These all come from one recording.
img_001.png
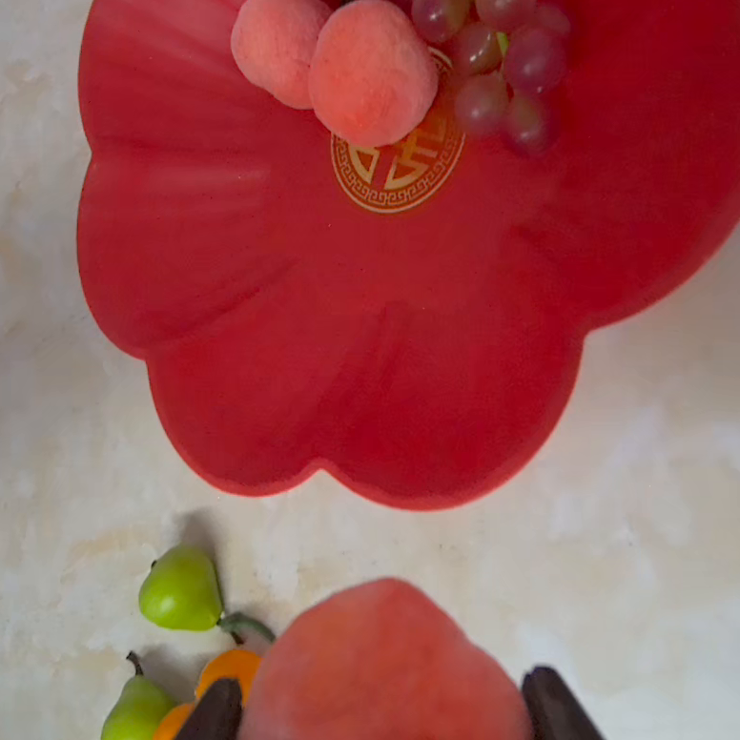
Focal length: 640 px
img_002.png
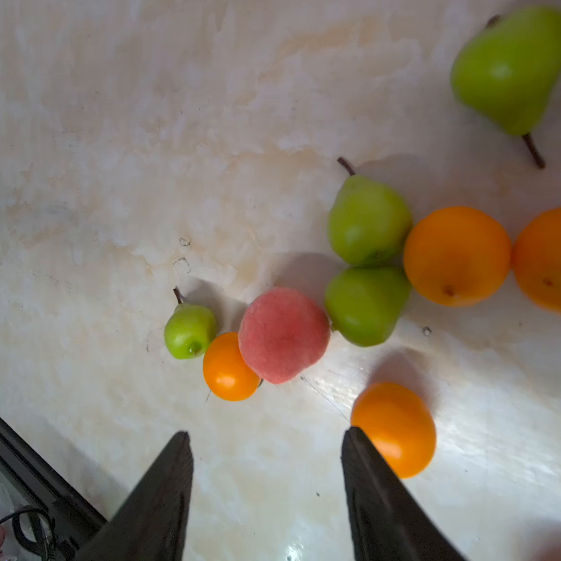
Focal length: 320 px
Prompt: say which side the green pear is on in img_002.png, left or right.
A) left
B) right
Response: B

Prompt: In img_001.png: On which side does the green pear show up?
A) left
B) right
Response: A

